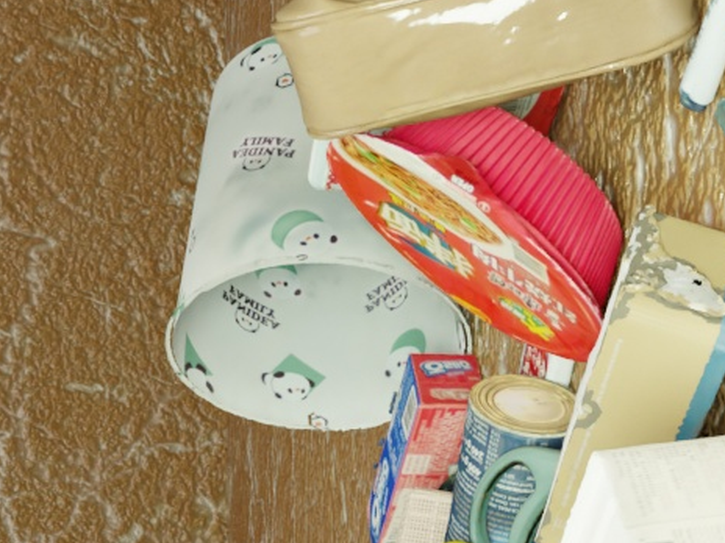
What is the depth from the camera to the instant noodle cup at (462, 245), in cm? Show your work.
Edges: (334, 139), (586, 359)
Real size across the line of sight ~ 18.7 cm
Size in pixels = sqrt((586 - 334)**2 + (359 - 139)**2) = 335 px
Focal length ~ 1430 px
Distance = focal length * real size / size in pixels = 1430 * 18.7 / 335 = 79.8 cm
